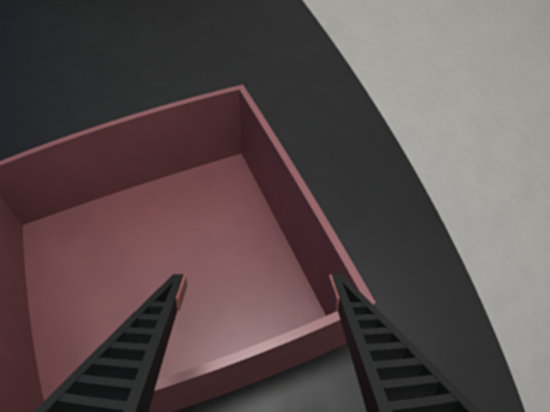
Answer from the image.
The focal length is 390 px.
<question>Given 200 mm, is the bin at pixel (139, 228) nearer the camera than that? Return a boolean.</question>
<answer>false</answer>
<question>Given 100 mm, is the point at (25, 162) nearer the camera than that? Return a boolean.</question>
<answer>false</answer>
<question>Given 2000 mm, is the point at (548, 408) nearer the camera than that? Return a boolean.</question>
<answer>true</answer>
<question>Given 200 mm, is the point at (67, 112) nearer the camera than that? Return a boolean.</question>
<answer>false</answer>
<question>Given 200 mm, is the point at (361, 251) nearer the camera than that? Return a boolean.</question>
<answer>false</answer>
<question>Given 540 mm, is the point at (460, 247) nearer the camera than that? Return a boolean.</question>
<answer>false</answer>
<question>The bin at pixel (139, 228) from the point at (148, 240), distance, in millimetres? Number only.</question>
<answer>15</answer>
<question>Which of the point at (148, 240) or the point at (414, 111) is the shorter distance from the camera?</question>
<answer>point at (148, 240)</answer>
